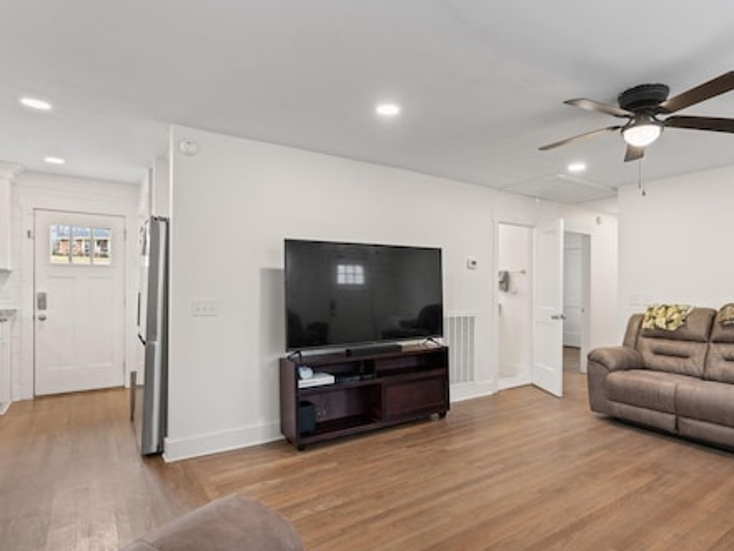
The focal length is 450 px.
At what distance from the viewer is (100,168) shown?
5160 mm

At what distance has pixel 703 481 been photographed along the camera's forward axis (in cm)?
271

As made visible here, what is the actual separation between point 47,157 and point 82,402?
99.2 inches

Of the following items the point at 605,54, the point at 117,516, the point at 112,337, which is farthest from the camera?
the point at 112,337

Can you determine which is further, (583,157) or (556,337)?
(556,337)

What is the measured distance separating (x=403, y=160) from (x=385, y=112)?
1.19 m

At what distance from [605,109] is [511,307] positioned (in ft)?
13.7

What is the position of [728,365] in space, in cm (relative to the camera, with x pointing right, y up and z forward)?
(322, -80, 357)

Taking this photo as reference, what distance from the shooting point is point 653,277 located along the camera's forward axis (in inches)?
188

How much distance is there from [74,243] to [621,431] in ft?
20.2

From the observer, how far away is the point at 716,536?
210 centimetres

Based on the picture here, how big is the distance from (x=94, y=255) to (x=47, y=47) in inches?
142

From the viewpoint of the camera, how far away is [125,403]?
5.11 m

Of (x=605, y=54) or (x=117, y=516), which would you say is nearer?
(x=605, y=54)

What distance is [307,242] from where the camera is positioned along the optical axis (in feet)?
12.3

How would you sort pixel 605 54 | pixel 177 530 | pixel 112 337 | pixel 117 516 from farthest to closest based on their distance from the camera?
pixel 112 337, pixel 117 516, pixel 605 54, pixel 177 530

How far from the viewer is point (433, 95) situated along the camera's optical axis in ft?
9.37

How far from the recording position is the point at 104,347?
571cm

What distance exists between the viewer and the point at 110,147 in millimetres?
4332

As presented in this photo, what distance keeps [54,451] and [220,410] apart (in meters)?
1.27

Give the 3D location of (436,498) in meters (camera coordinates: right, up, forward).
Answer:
(0.45, -1.39, 2.70)

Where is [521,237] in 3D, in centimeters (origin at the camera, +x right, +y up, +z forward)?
(232, 56, 637)

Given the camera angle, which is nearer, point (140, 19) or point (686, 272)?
point (140, 19)
